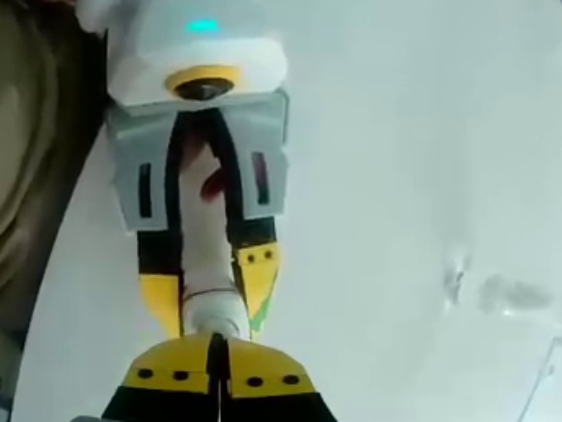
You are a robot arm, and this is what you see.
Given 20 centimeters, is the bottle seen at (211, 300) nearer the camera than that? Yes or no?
Yes.
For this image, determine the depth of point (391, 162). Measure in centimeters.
26.2 centimeters.
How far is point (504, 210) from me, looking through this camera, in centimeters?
30.4 centimeters.
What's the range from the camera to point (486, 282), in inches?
11.6 inches.
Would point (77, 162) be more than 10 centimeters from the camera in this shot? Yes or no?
Yes.
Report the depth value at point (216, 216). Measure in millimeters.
218 millimeters.
